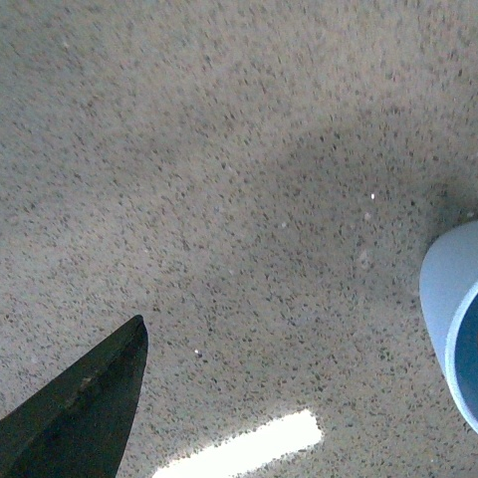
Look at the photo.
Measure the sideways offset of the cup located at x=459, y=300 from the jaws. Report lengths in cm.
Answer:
right: 4.9 cm
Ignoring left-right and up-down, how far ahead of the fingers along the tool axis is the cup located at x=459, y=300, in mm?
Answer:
18 mm
